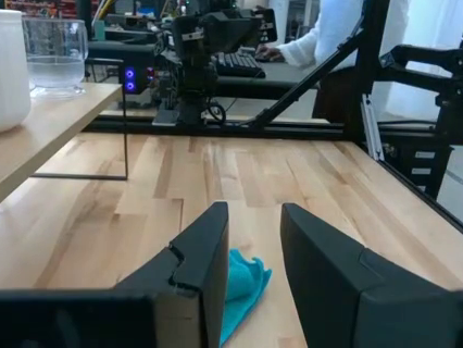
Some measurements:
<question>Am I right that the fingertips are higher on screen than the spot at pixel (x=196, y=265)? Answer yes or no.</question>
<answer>yes</answer>
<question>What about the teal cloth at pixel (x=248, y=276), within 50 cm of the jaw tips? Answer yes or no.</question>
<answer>yes</answer>
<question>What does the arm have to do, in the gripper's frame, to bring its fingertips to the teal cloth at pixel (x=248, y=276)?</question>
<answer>right by 1.2 cm, down by 16.2 cm, forward by 17.2 cm</answer>
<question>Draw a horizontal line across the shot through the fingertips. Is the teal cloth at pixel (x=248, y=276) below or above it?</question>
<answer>below</answer>
